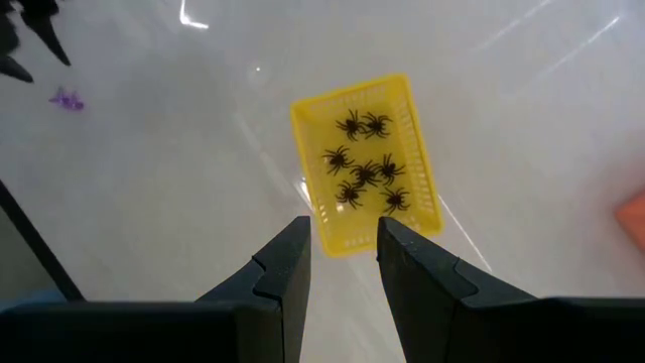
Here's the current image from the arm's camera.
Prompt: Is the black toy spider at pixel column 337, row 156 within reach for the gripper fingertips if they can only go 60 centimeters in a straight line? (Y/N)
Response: Y

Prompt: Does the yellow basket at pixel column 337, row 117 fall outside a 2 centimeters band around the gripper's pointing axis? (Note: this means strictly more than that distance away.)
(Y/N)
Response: N

